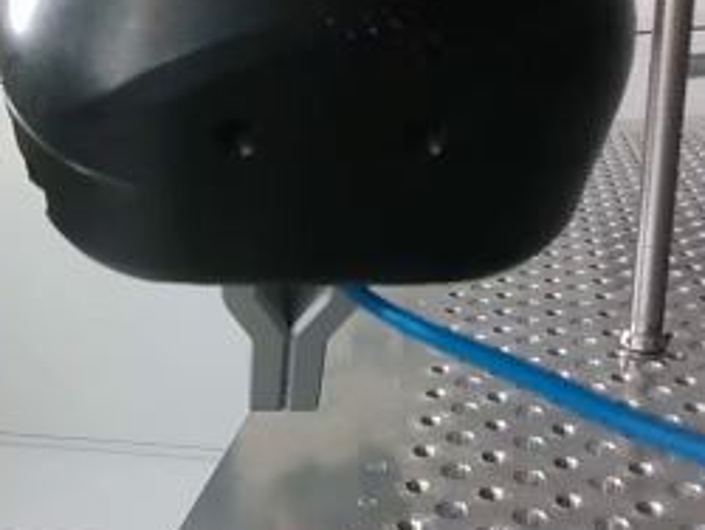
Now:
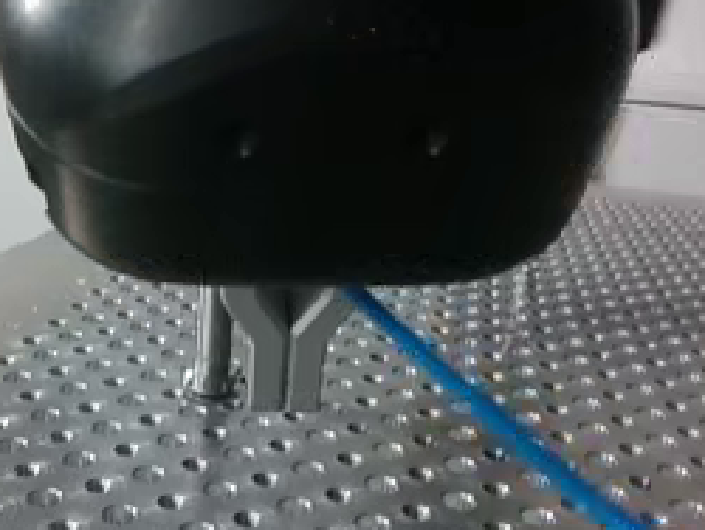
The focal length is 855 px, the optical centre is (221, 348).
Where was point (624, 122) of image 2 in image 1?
out of view
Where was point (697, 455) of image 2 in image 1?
out of view
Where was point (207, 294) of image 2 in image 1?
[650, 258]
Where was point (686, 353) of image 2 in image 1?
out of view
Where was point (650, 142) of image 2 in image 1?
out of view
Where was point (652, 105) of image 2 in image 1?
out of view
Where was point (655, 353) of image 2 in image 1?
out of view
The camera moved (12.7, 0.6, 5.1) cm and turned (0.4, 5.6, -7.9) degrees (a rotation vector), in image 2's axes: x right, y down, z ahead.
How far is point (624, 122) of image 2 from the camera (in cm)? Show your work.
Match in image 1: out of view, so can't triangulate
Estimated depth: about 104.8 cm
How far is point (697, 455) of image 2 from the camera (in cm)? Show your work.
Match in image 1: out of view, so can't triangulate
Estimated depth: about 26.1 cm
